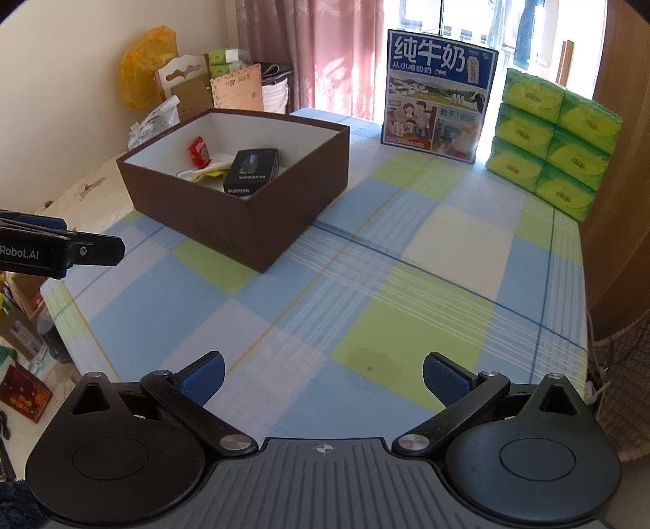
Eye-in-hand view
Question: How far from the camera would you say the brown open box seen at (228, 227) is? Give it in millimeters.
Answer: Roughly 362 mm.

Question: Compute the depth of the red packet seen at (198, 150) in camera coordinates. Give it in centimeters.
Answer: Maybe 55.7 cm.

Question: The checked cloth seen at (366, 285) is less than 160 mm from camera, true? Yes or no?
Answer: No

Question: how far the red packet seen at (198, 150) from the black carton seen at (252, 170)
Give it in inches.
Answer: Estimated: 7.1 in.

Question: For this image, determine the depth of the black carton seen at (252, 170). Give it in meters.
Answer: Its depth is about 0.487 m.

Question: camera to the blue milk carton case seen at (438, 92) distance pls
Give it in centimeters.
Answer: Its depth is about 51.1 cm.

